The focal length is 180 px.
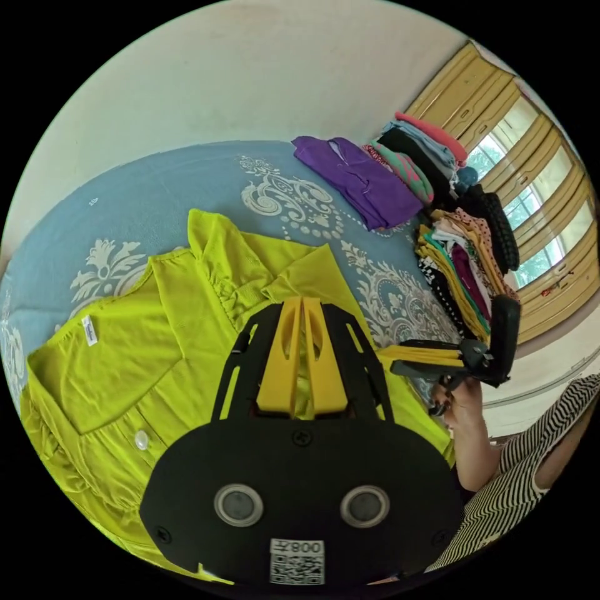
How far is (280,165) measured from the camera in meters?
0.416

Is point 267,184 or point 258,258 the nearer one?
point 258,258

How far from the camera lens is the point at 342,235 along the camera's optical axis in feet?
1.218

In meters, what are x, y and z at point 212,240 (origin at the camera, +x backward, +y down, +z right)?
(-0.192, -0.080, -0.109)

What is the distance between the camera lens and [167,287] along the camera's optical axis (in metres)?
0.180

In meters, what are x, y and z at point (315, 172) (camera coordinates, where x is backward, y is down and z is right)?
(-0.457, -0.413, 0.045)

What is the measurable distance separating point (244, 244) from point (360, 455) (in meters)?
0.242

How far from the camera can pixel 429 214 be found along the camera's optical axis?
1.972 feet

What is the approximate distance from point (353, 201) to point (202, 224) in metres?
0.403

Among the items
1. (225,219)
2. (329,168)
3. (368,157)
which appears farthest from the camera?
(368,157)

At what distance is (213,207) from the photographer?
26.8 centimetres

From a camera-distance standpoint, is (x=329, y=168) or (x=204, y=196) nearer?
(x=204, y=196)

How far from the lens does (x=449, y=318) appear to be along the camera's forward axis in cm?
44.8

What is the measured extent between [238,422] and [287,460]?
0.069ft

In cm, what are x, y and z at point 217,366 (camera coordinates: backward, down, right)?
(-17.8, 7.0, -9.5)

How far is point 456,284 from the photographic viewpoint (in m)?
0.395

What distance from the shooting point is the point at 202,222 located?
202 millimetres

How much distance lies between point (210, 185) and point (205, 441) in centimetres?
41.2

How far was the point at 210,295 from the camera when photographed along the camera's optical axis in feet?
0.646

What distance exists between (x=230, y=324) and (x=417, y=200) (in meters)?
0.714

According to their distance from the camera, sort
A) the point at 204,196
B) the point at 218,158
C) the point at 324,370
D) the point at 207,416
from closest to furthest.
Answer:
the point at 324,370
the point at 207,416
the point at 204,196
the point at 218,158

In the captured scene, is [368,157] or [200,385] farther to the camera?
[368,157]

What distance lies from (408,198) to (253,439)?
717 millimetres
